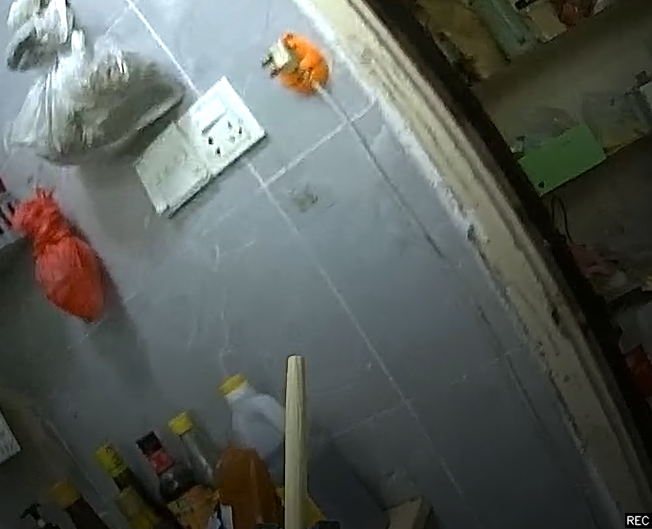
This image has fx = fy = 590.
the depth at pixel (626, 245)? ~1.749 m
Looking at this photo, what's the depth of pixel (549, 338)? ~0.610 m
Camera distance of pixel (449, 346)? ~0.645 m
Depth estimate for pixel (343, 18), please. ~0.615 m
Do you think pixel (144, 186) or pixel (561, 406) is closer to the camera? pixel (561, 406)
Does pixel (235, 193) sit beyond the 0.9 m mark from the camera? no
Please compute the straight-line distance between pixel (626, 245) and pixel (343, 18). ~1.487 m
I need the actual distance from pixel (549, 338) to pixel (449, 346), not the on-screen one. ~0.113 m
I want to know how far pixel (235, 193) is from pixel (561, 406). ~0.445 m
